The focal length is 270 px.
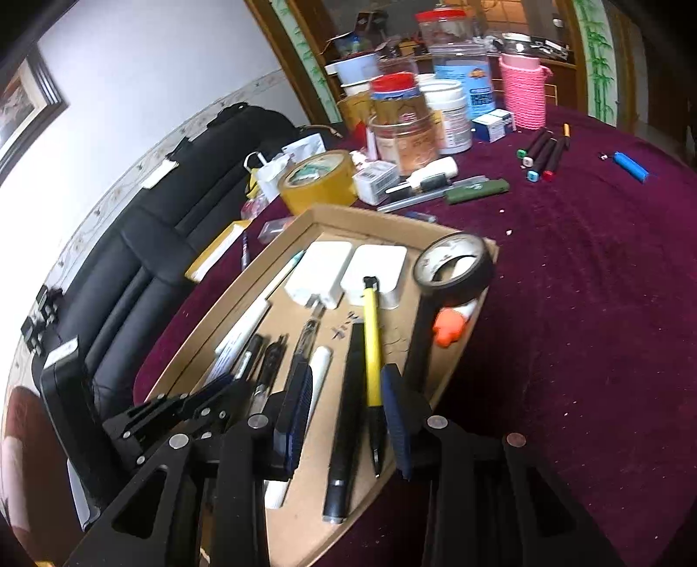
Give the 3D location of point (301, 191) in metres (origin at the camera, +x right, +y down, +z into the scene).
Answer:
(-0.052, -0.132, 0.303)

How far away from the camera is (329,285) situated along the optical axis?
21.6cm

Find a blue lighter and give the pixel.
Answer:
(631, 166)

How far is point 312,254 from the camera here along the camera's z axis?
0.245 m

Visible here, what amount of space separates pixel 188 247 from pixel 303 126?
956 mm

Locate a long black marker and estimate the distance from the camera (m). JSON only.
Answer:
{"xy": [349, 401], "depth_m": 0.169}

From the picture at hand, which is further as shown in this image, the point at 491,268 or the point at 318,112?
the point at 318,112

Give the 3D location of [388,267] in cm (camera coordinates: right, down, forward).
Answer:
(3.5, -2.7, 21.0)

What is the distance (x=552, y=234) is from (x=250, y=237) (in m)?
0.384

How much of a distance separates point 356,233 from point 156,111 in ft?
4.573

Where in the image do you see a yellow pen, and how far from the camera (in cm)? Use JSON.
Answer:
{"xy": [371, 336], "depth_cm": 18.5}

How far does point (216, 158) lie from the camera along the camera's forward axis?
0.996 metres

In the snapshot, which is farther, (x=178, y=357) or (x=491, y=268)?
(x=178, y=357)

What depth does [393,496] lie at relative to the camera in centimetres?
13.5

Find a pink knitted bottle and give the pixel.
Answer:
(523, 94)

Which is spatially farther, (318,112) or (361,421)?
(318,112)

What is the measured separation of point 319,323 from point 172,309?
949mm

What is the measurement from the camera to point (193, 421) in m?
0.149

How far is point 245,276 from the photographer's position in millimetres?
255

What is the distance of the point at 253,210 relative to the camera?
992mm

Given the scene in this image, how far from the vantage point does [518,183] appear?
0.826 feet
